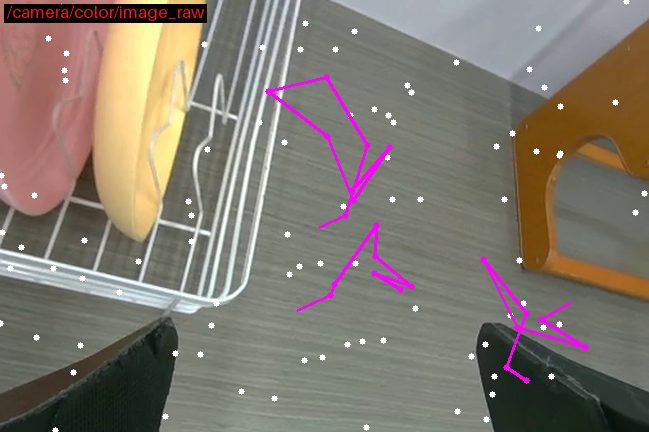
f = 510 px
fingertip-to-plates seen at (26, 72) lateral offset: 7.0 in left.
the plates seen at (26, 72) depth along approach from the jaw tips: 7.4 in.
